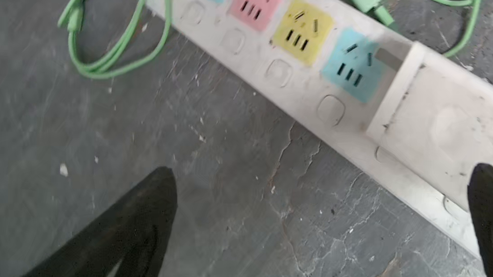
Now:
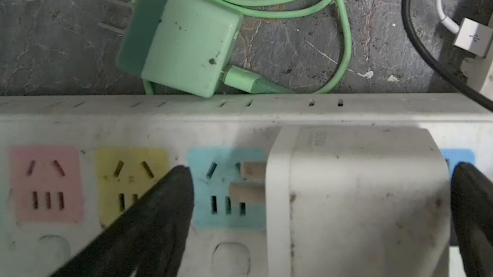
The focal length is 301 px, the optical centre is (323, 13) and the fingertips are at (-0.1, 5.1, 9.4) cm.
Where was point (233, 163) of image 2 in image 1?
[368, 51]
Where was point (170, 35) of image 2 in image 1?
out of view
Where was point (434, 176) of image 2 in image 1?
out of view
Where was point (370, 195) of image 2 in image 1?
[469, 91]
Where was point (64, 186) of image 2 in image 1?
[264, 7]
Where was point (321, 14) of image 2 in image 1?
[455, 10]
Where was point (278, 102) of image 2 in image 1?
[408, 38]
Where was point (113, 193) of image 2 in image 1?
[287, 27]
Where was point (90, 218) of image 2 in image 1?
[267, 33]
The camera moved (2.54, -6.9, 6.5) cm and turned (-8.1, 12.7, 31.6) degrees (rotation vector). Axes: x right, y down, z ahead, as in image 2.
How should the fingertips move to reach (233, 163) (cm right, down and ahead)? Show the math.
Match in image 1: (368, 51)
Lens distortion: small
Without the rotation = (368, 51) rotated by (8.1, -12.7, -31.6) degrees = (306, -1)
Shift in y = -1 - 163 = -164 px
Pixels from centre = -1 - 13 = -14 px
Depth = (focal length × move down - pixels from centre × move ahead) / shift = (301 × (-6.9) - (-14) × 6.5) / (-164) = (-2076.9 - (-91)) / (-164) = -1985.9 / (-164) = 12.1 cm
Right of the camera ≈ -3.6 cm
Down from the camera ≈ 5.6 cm
From the fingertips = (right, down, depth) - fingertips = (-3.6, 5.6, 12.1) - (-0.1, 5.1, 9.4) = (-3.5, 0.5, 2.7) cm
Would the fingertips close on that exact spot? no
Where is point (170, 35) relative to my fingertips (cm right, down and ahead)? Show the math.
Match in image 1: out of view, so can't triangulate
Depth by eye ≈ 13.6 cm
Right of the camera = (x - centre x) × depth / focal length = (170 - 323) × 13.6 / 301 = -6.9 cm
Down from the camera = (y - centre y) × depth / focal length = (35 - 13) × 13.6 / 301 = 1.0 cm
From the fingertips = (right, down, depth) - fingertips = (-6.9, 1.0, 13.6) - (-0.1, 5.1, 9.4) = (-6.8, -4.1, 4.2) cm
Would the fingertips close on that exact spot? no
